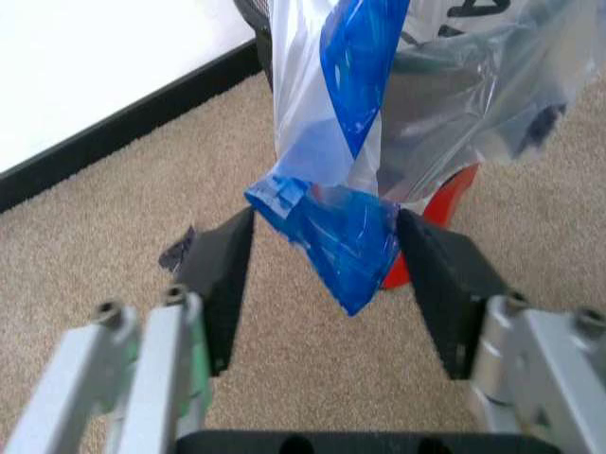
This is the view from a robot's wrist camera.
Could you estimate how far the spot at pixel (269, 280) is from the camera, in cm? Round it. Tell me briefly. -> The spot at pixel (269, 280) is at a depth of 41 centimeters.
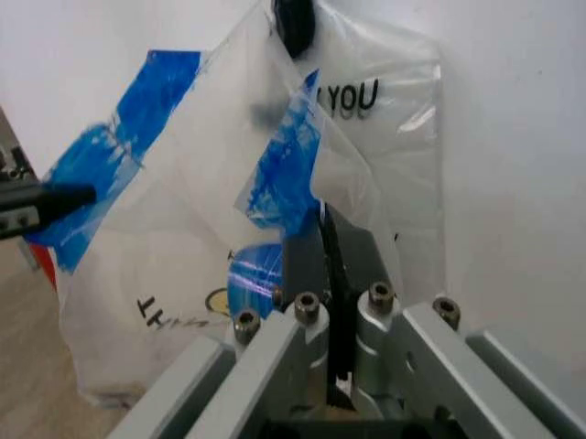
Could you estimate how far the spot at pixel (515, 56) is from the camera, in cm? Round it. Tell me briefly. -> The spot at pixel (515, 56) is at a depth of 32 centimeters.
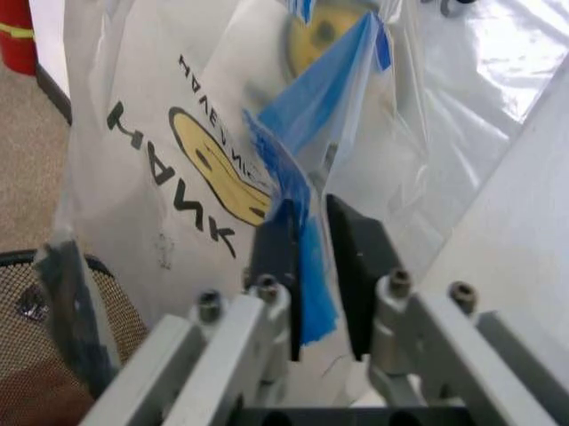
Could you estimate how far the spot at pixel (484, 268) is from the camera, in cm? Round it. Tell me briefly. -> The spot at pixel (484, 268) is at a depth of 29 centimeters.
